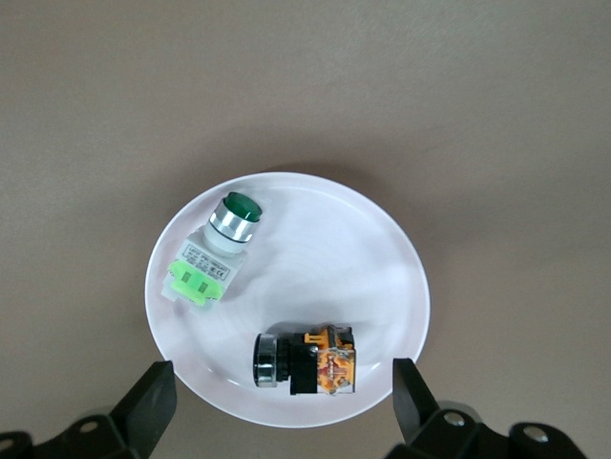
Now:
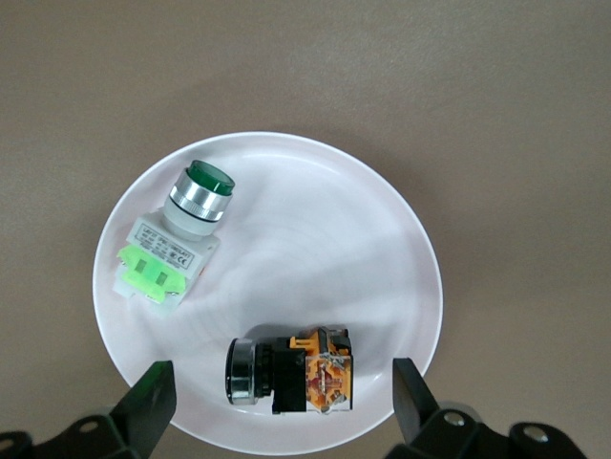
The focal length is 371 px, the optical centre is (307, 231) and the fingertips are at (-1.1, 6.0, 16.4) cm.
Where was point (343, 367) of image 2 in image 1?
[347, 359]
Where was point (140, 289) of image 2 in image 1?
[184, 295]
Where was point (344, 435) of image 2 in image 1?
[347, 412]
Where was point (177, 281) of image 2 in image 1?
[215, 289]
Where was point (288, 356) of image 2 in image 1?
[303, 349]
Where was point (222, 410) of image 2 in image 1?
[249, 391]
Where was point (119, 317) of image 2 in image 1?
[165, 316]
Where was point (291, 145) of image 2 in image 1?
[308, 181]
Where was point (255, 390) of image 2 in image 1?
[277, 376]
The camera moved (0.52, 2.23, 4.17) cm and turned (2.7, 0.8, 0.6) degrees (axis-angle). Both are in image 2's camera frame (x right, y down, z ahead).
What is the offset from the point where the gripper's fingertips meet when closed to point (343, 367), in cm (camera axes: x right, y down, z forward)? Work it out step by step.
Match in image 1: (347, 359)
Lens distortion: small
With the camera's turn undone = (347, 359) rotated by (-2.7, -0.8, -0.6) degrees = (344, 378)
Disparity in y = 378 - 367 = 11 px
Pixels from centre = 378 - 231 = 147 px
Depth = (focal length * move down - pixels from centre * move ahead) / disparity = (371 * 2.23 - 147 * 4.17) / 11 = (827.33 - 612.99) / 11 = 214.34 / 11 = 19.5 cm
Right of the camera = (x - centre x) * depth / focal length = (343 - 307) * 19.5 / 371 = 1.9 cm
Down from the camera = (y - centre y) * depth / focal length = (367 - 231) * 19.5 / 371 = 7.1 cm
From the fingertips = (right, down, depth) - fingertips = (1.9, 7.1, 19.5) - (-1.1, 6.0, 16.4) = (3.0, 1.1, 3.1) cm
Between the fingers? no
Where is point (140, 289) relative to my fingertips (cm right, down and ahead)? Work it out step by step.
Match in image 1: (184, 295)
Lens distortion: small
With the camera's turn undone = (184, 295) rotated by (-2.7, -0.8, -0.6) degrees = (178, 315)
Disparity in x = 178 - 140 = 38 px
Pixels from centre = 178 - 307 = -129 px
Depth = (focal length * move right - pixels from centre * move ahead) / disparity = (371 * 0.52 - (-129) * 4.17) / 38 = (192.92 - (-537.93)) / 38 = 730.85 / 38 = 19.2 cm
Right of the camera = (x - centre x) * depth / focal length = (140 - 307) * 19.2 / 371 = -8.6 cm
Down from the camera = (y - centre y) * depth / focal length = (289 - 231) * 19.2 / 371 = 3.0 cm
From the fingertips = (right, down, depth) - fingertips = (-8.6, 3.0, 19.2) - (-1.1, 6.0, 16.4) = (-7.5, -3.0, 2.8) cm
Between the fingers? no
